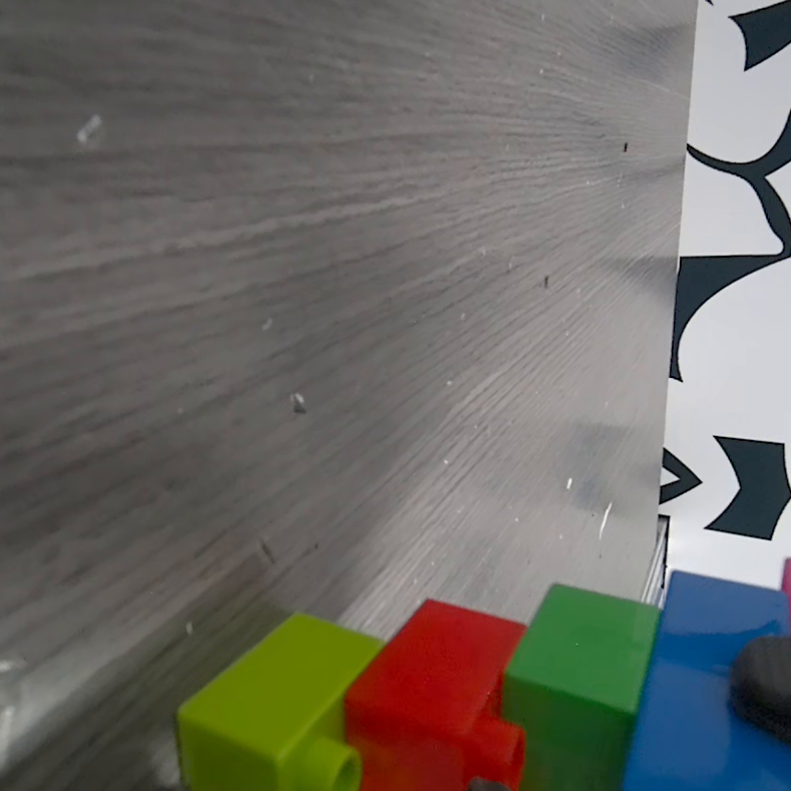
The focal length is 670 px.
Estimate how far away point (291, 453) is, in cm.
11.1
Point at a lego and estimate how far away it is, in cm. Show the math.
Pixel: (431, 737)
Edge pixels: (362, 759), (522, 759)
Size in pixels = 522 - 362 = 160 px
Physical size ~ 2.2 cm
Depth = focal length * physical size / size in pixels = 670 * 2.2 / 160 = 9.2 cm
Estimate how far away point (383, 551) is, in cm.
14.6
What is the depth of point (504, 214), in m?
0.186
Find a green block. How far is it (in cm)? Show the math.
Pixel: (271, 766)
Edge pixels: (183, 771), (358, 786)
Size in pixels = sqrt((358 - 183)**2 + (786 - 771)**2) = 176 px
Physical size ~ 2.5 cm
Depth = focal length * physical size / size in pixels = 670 * 2.5 / 176 = 9.5 cm
